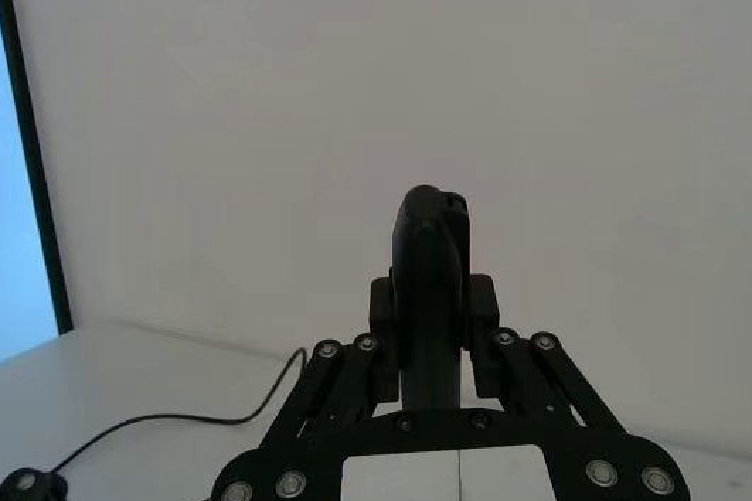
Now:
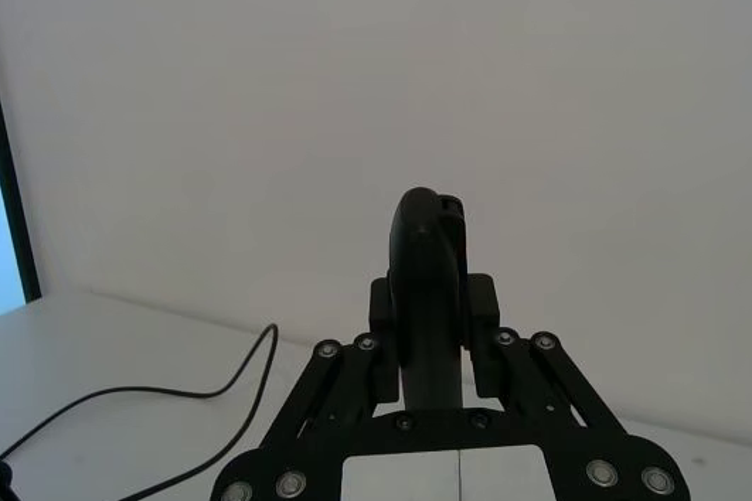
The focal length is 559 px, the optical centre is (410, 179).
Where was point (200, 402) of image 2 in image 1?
[229, 428]
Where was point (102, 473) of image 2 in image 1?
[136, 499]
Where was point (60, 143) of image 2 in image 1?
[93, 177]
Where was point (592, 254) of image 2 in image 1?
[615, 274]
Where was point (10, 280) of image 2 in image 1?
[43, 314]
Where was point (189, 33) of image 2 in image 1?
[217, 68]
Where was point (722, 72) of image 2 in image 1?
[737, 91]
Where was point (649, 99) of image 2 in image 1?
[665, 120]
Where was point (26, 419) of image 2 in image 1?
[62, 446]
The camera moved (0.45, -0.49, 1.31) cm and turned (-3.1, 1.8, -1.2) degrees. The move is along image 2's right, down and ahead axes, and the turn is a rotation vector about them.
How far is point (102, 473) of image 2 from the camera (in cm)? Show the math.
Match in image 1: (136, 499)
Lens distortion: small
Without the rotation = (136, 499) rotated by (3.1, -1.8, 1.2) degrees = (116, 459)
Shift in x = 116 − 102 = 14 px
Pixels from centre = 116 − 410 = -294 px
Depth = (focal length × move right − pixels from centre × move ahead) ÷ shift = (559 × 0.45 − (-294) × 1.31) ÷ 14 = (251.55 − (-385.14)) ÷ 14 = 636.69 ÷ 14 = 45.5 cm
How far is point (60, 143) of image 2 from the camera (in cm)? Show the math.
Match in image 1: (93, 177)
Lens distortion: small
Without the rotation = (93, 177) rotated by (3.1, -1.8, 1.2) degrees = (69, 139)
Shift in x = 69 − 60 = 9 px, too small to triangulate
Depth by eye ≈ 70.9 cm
